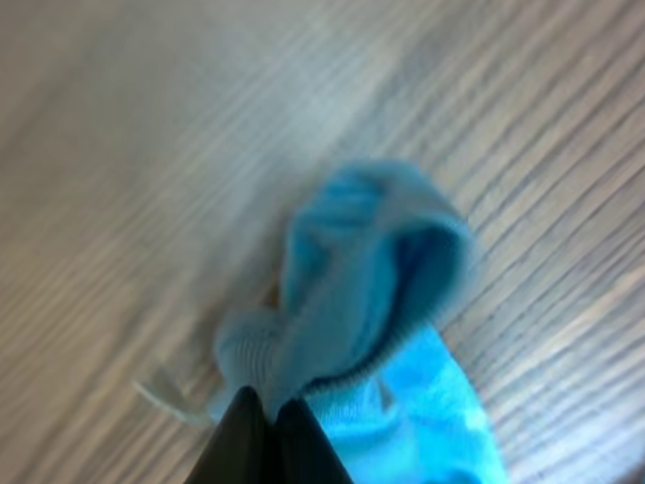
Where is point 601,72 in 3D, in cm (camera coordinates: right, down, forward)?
(10.2, -6.2, 19.2)

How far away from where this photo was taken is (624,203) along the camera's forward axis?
19.5cm

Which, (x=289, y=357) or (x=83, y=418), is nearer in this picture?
(x=289, y=357)

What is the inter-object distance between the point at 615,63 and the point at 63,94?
0.21m

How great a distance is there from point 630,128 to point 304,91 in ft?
0.40

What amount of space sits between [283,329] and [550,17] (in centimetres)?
15.3

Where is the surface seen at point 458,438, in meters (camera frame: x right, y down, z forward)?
(0.052, 0.077, 0.201)

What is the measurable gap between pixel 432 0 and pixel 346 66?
0.130 ft

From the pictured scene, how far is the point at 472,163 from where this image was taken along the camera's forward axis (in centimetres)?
19.6

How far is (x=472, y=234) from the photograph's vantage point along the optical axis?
198mm

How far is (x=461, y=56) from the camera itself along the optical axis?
193mm

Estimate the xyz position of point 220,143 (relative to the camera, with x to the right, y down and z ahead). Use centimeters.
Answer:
(-4.1, -4.0, 19.8)

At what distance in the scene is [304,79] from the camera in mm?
195

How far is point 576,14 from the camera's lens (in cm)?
19.0

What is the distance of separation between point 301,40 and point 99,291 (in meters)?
0.13

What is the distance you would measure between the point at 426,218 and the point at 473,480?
0.10 m

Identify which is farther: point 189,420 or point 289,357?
point 189,420

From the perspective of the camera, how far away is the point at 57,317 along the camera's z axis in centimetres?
20.6

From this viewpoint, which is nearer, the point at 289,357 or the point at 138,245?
the point at 289,357

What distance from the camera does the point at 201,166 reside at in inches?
7.84

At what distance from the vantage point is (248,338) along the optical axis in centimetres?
19.9
